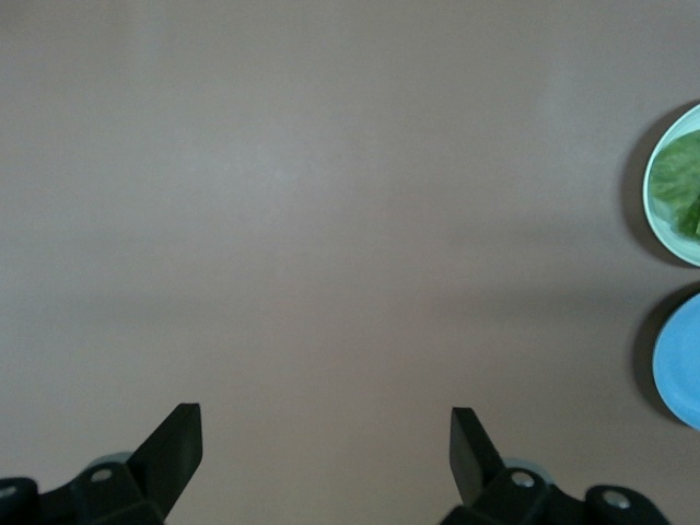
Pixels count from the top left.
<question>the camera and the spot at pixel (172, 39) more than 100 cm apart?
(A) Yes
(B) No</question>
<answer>B</answer>
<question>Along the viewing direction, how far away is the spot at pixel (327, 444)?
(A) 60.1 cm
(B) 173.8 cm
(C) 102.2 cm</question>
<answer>A</answer>
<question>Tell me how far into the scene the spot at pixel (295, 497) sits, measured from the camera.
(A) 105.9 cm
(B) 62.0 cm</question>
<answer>B</answer>
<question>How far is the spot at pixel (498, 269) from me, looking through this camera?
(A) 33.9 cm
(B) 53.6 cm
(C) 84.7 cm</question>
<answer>B</answer>
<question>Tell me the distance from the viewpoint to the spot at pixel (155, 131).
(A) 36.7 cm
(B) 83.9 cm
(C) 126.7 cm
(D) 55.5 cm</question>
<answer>D</answer>
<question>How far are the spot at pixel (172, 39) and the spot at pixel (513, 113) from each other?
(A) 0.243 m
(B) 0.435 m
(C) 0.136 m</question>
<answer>B</answer>
